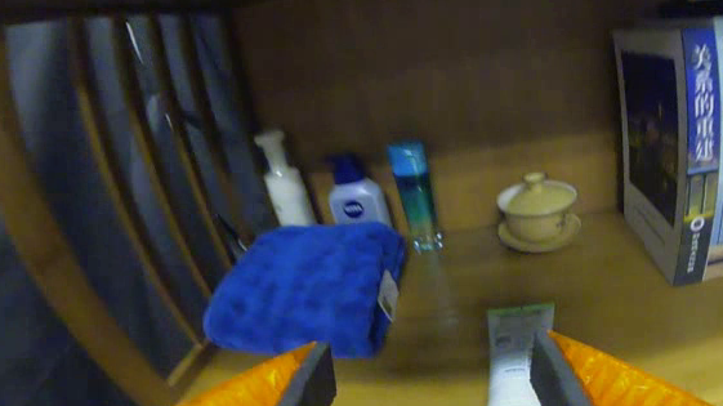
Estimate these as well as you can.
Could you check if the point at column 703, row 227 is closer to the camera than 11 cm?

no

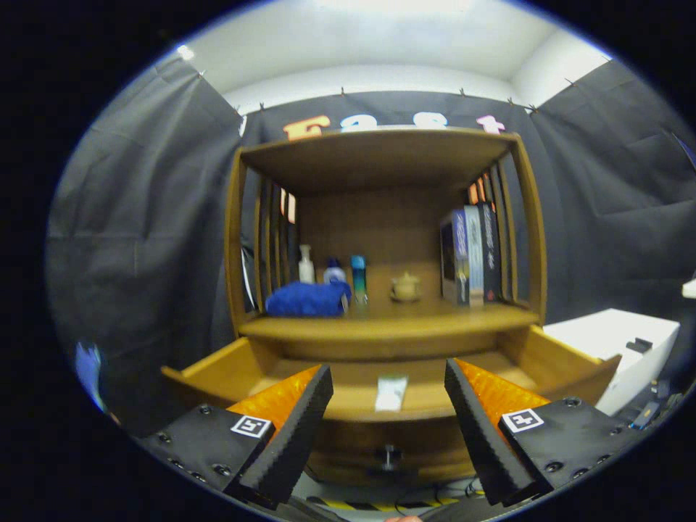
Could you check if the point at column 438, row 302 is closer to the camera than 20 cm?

no

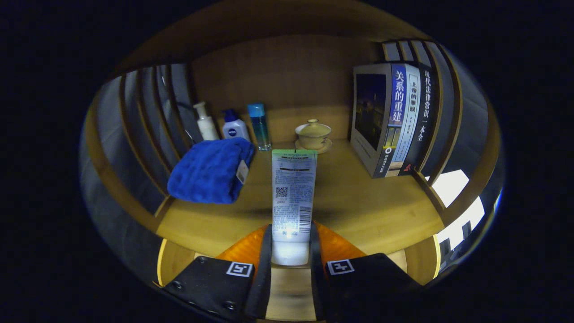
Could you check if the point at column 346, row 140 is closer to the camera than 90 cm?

yes

